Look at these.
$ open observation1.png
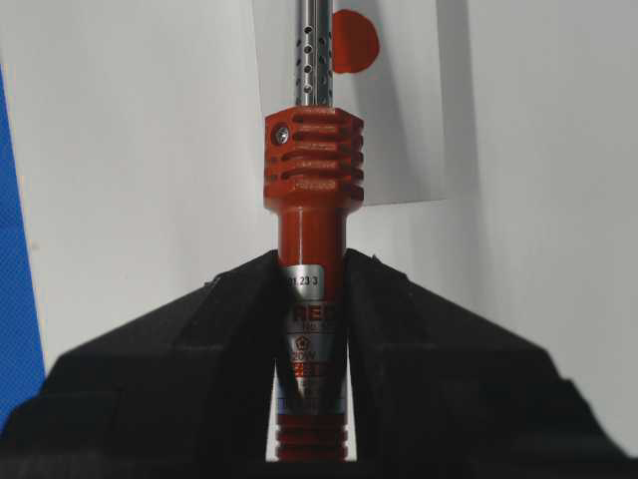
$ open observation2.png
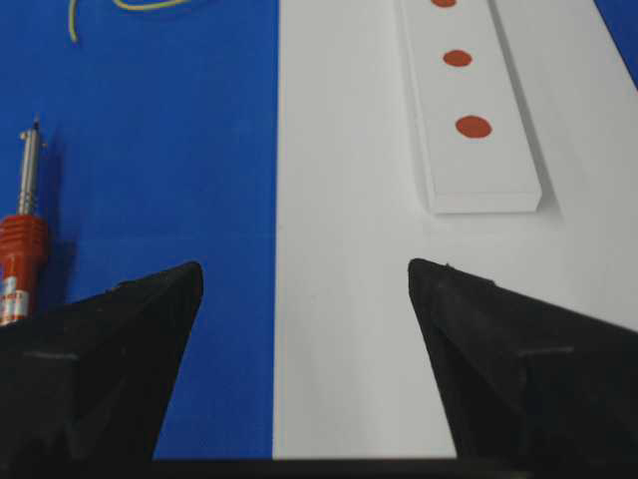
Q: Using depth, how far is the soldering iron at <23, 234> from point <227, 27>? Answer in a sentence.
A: The straight-line distance between the soldering iron at <23, 234> and point <227, 27> is 219 millimetres.
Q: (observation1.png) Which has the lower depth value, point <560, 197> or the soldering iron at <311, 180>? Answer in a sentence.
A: Depth-wise, of point <560, 197> and the soldering iron at <311, 180>, the nearer is the soldering iron at <311, 180>.
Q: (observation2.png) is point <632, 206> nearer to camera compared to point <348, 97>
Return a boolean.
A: true
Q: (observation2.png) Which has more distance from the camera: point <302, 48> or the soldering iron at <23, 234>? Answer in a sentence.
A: Of the soldering iron at <23, 234> and point <302, 48>, the one farther from the camera is point <302, 48>.
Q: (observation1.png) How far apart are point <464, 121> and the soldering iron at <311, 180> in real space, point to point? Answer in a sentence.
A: The straight-line distance between point <464, 121> and the soldering iron at <311, 180> is 86 millimetres.
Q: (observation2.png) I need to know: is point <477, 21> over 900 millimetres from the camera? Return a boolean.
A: false
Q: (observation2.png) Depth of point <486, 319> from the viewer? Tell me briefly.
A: Point <486, 319> sits 101 millimetres from the camera.
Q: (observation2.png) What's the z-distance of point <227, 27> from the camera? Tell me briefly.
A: The z-distance from the camera to point <227, 27> is 459 millimetres.
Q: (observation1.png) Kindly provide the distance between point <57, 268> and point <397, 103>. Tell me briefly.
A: The distance separating point <57, 268> and point <397, 103> is roughly 125 millimetres.
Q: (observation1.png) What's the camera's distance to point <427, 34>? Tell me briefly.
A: Point <427, 34> appears at a camera distance of 196 millimetres.
